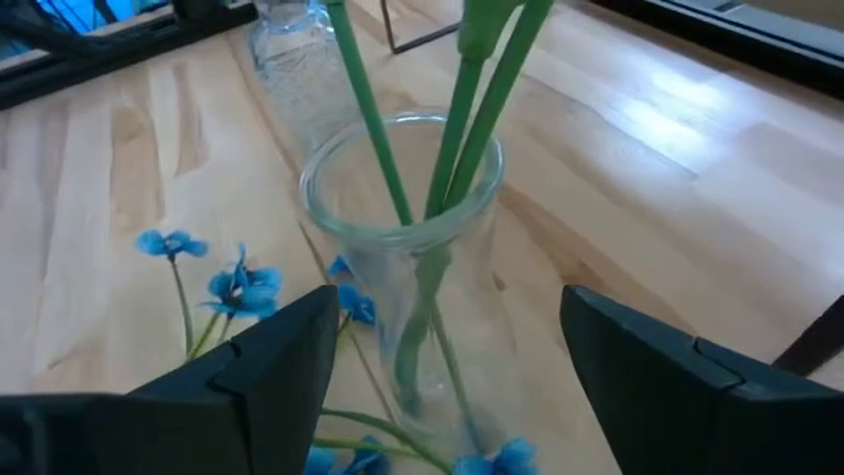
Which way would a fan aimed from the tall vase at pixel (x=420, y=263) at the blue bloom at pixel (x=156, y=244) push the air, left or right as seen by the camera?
left

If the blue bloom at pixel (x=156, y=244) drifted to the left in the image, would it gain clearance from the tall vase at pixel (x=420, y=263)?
yes

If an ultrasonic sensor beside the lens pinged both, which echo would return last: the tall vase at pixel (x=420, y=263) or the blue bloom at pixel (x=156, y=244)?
the blue bloom

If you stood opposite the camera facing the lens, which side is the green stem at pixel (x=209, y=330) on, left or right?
right

